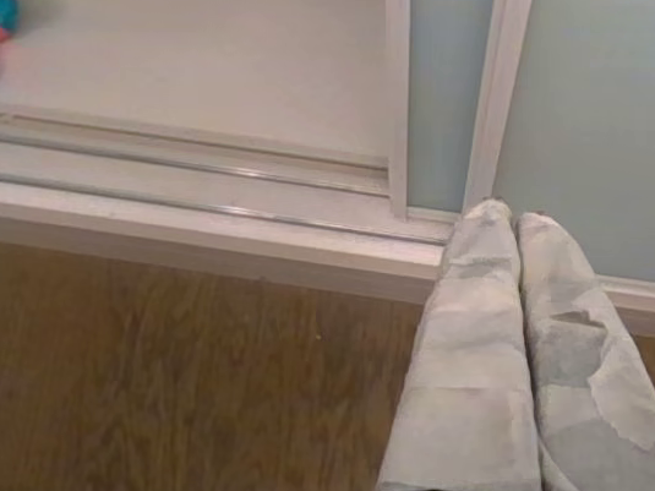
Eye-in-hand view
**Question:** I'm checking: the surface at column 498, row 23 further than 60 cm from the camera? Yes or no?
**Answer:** No.

